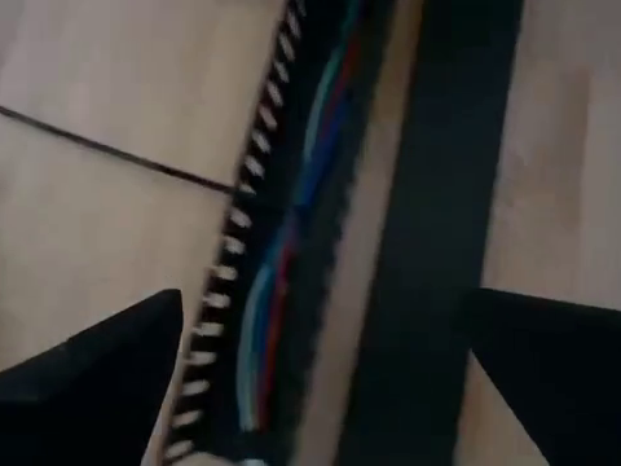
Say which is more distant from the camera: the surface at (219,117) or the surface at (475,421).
The surface at (219,117).
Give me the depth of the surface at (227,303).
22.2cm.
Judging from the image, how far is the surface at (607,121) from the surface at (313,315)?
17.2cm.
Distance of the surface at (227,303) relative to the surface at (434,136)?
14.0cm.
